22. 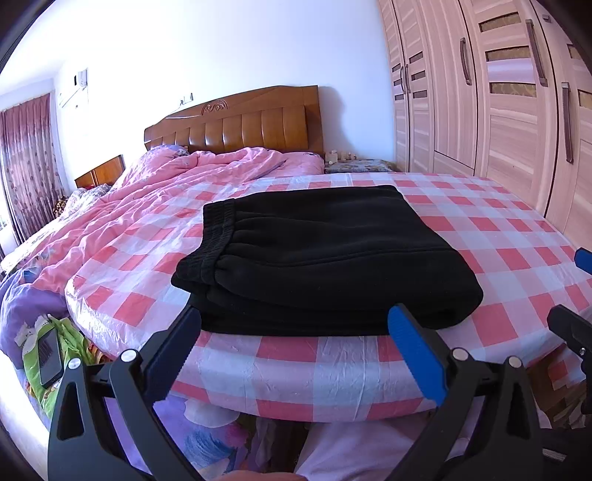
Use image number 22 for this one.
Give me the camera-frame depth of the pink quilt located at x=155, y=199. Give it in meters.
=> 0.73
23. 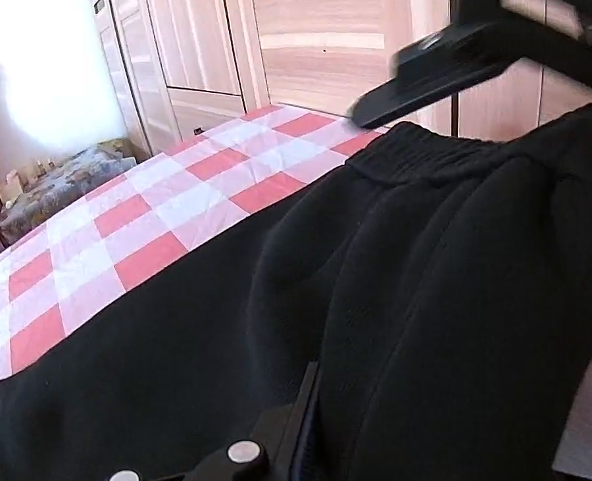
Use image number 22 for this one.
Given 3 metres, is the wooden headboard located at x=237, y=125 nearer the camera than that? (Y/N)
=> Y
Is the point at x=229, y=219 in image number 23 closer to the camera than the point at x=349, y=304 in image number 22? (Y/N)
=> N
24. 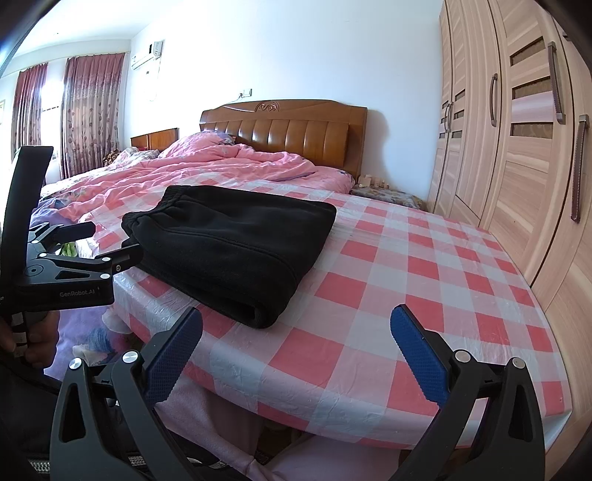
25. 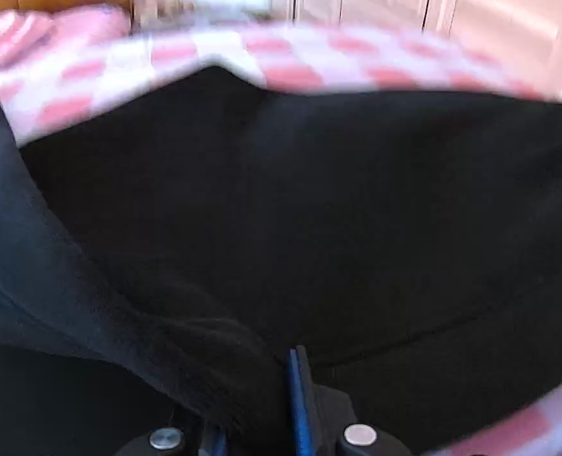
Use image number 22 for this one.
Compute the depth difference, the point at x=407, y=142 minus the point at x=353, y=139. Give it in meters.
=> -0.40
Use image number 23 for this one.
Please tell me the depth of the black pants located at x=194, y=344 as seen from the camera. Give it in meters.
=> 0.20
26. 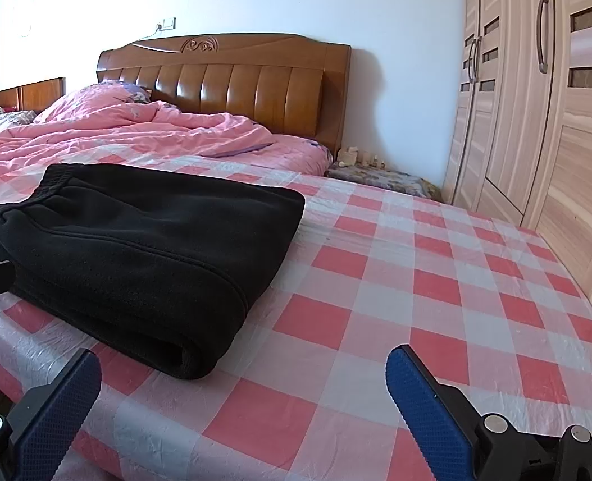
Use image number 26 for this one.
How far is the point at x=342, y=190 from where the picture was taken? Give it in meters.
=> 0.64
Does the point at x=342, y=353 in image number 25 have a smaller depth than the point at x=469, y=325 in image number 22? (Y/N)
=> Y
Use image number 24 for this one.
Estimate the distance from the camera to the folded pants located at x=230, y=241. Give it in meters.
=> 0.25
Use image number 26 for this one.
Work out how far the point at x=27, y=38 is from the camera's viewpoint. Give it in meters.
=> 2.21
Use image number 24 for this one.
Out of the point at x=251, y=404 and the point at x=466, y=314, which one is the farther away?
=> point at x=466, y=314
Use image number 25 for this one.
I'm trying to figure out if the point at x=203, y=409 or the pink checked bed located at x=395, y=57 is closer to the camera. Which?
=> point at x=203, y=409
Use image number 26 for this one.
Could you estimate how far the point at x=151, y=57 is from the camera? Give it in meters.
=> 1.93
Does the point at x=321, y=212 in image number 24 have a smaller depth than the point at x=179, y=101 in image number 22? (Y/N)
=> Y
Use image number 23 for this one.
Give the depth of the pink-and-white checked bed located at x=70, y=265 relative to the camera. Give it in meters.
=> 0.33
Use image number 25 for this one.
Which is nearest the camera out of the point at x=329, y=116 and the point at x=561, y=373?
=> point at x=561, y=373
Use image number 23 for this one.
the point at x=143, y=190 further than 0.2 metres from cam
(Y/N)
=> Y
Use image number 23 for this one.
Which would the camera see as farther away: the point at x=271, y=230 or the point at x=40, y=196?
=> point at x=40, y=196
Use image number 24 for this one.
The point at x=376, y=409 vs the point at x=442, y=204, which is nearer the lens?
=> point at x=376, y=409
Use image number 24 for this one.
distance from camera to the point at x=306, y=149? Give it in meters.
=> 1.79
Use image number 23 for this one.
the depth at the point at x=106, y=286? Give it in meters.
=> 0.29
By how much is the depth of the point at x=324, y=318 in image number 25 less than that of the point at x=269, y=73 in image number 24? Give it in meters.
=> 1.60
